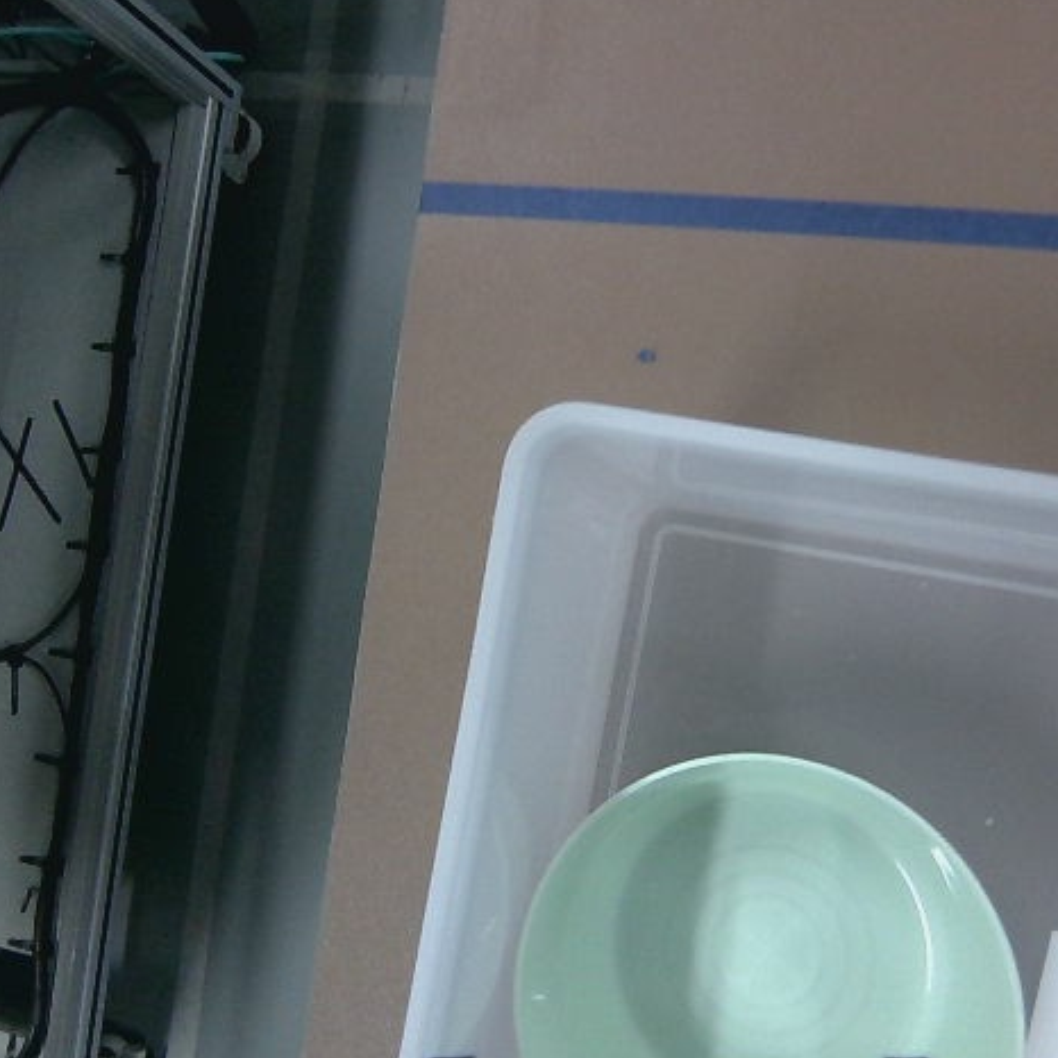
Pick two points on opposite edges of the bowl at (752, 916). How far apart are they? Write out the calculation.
True size: about 12.0 cm
Opposite edges: (530, 914), (995, 914)
Size in pixels = 995 - 530 = 465 px
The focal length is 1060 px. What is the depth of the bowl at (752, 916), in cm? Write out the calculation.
Distance = focal length * true size / size in pixels = 1060 * 12.0 / 465 = 27.4 cm
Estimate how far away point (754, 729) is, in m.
0.30
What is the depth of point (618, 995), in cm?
30.1
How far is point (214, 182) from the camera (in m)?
1.20
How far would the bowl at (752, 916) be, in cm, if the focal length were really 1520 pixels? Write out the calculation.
Distance = focal length * true size / size in pixels = 1520 * 12.0 / 465 = 39.2 cm
